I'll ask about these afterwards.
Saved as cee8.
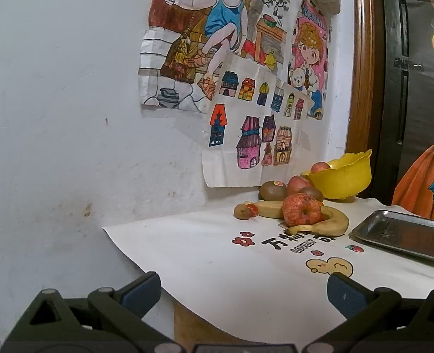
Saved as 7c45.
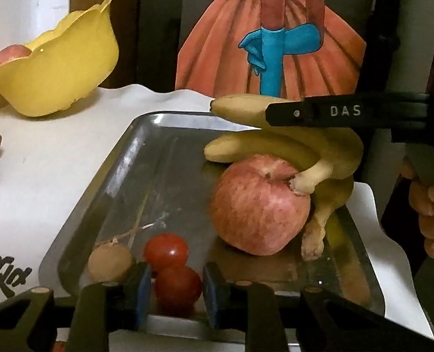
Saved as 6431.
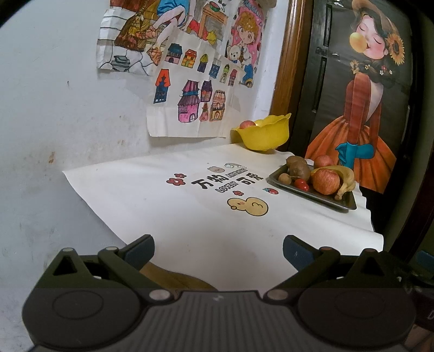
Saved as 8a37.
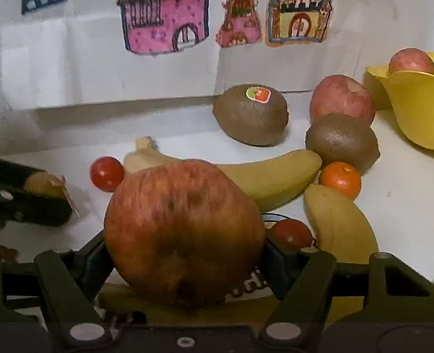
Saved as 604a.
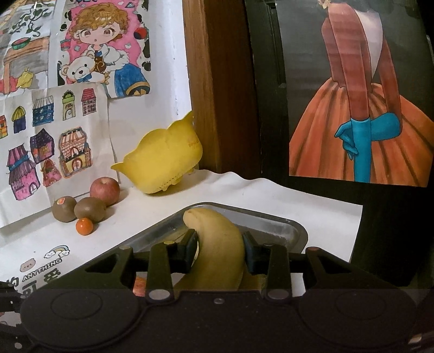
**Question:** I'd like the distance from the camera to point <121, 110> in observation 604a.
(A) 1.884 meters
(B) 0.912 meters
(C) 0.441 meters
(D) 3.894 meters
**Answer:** (C)

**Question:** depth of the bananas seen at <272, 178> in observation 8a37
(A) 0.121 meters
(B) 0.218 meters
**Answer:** (B)

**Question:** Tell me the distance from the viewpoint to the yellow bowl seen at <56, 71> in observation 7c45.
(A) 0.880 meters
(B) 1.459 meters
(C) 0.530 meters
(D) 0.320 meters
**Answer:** (D)

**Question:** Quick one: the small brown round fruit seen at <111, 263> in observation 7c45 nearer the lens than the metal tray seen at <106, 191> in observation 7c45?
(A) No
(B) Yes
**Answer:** (B)

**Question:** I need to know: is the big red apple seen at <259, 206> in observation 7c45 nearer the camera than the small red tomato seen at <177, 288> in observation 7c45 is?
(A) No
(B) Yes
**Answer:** (A)

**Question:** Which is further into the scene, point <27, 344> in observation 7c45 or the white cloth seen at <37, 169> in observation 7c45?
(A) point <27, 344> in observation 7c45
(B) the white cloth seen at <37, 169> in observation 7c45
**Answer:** (B)

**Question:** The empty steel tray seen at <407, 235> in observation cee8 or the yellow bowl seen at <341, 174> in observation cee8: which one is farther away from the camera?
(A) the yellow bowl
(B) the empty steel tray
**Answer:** (A)

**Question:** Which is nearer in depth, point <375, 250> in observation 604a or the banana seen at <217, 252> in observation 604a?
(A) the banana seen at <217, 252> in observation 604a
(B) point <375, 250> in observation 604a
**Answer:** (A)

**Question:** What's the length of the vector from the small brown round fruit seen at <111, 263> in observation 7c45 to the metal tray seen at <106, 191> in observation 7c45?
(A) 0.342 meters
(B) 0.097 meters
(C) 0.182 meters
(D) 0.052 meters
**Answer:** (B)

